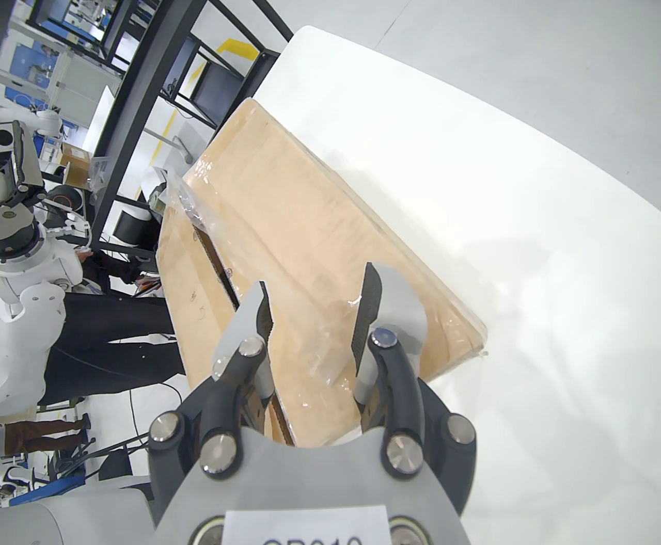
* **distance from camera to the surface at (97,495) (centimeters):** 45
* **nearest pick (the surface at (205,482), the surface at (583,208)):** surface at (205,482)
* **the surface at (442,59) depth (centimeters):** 86
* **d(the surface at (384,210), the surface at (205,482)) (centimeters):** 31
